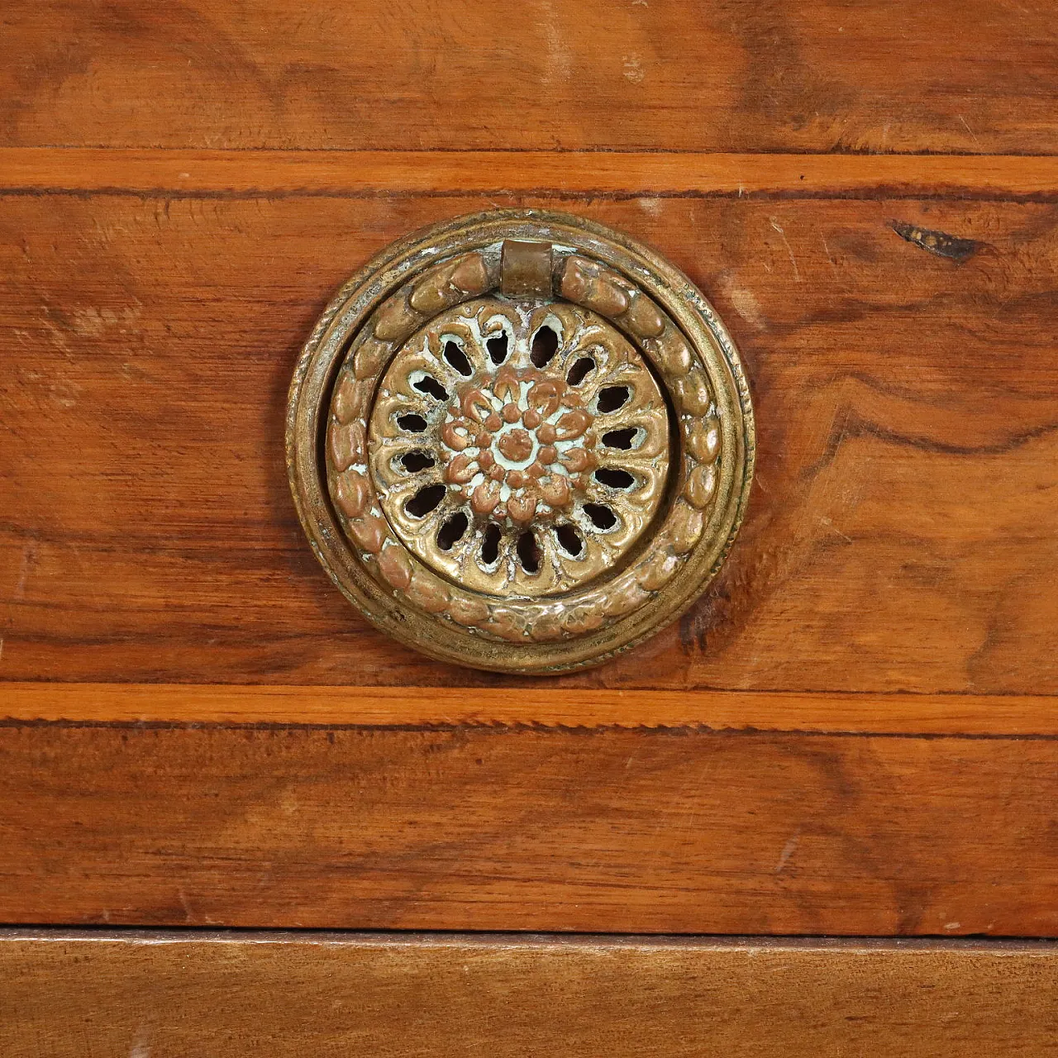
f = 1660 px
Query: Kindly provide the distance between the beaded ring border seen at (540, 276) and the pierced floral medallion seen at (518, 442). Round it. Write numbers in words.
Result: two centimetres
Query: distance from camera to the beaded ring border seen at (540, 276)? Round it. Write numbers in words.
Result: twenty-three centimetres
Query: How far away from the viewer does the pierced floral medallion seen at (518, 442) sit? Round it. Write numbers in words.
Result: twenty-three centimetres
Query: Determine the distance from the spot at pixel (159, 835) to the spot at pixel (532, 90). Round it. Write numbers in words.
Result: twelve centimetres
